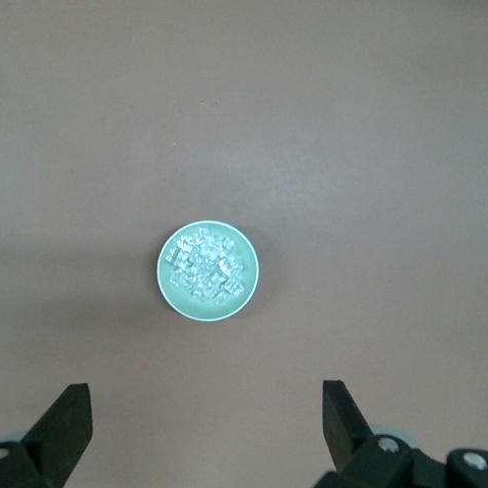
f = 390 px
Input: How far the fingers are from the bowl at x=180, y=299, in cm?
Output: About 39.1 cm straight-line.
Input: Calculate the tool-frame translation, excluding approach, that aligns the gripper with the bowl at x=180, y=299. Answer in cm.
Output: Move 5.9 cm left and 6.0 cm down.
